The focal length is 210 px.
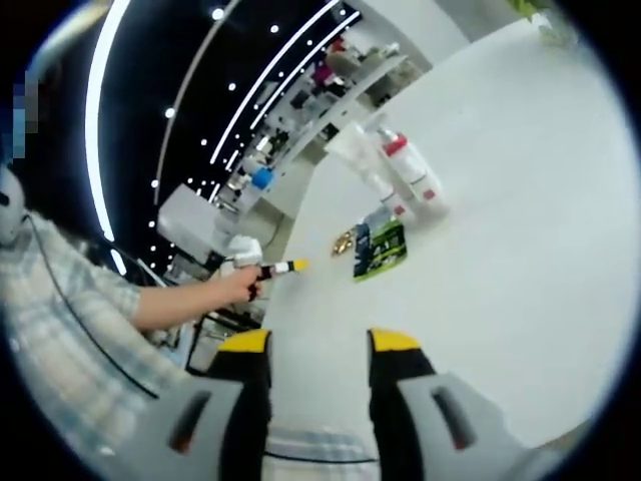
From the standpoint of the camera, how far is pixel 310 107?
14.885 feet

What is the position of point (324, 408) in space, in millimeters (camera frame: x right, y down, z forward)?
(6, 256, 238)

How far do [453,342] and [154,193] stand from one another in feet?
15.630

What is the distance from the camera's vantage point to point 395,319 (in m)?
0.253

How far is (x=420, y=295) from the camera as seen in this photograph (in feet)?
0.796

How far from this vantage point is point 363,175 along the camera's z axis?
29.0 cm

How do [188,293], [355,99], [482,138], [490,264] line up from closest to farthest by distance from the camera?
1. [490,264]
2. [482,138]
3. [188,293]
4. [355,99]

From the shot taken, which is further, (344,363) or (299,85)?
(299,85)

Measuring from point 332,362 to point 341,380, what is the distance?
0.039 meters

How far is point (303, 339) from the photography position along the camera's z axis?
1.247ft

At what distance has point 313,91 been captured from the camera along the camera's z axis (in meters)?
4.379

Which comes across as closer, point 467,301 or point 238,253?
point 467,301

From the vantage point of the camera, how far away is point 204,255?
4.280 meters

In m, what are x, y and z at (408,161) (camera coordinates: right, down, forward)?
(0.113, -0.098, 0.239)

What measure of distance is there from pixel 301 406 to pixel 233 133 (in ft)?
19.878

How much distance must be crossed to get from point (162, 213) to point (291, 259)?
4.395 meters

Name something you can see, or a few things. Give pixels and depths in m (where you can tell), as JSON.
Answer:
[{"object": "table", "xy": [501, 230]}, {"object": "green-and-black packet", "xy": [378, 250], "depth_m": 0.357}, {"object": "clear tube", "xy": [363, 160]}, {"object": "red cap", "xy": [395, 145], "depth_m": 0.246}, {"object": "gold foil packet", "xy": [343, 241], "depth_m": 0.473}]

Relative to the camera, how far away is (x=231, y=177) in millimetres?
5097
